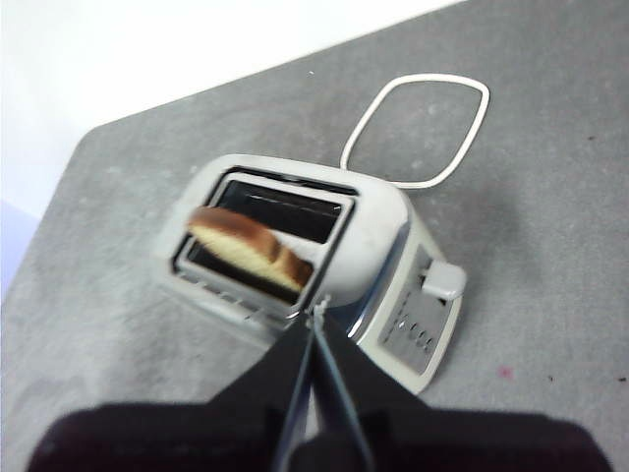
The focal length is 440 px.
how far to the grey lever button @ 444,282 from the fingertips
[meters] Tell me briefly.
=> Something like 0.216m.
Along the tool's pointing axis, how far past the tip is the toaster @ 383,279 (meters)? Tell me briefly.
=> Estimated 0.159m.
Which side of the fingers is the toaster @ 383,279 on, and how far over (meters)? Tell me briefly.
=> Best guess: 0.043m right.
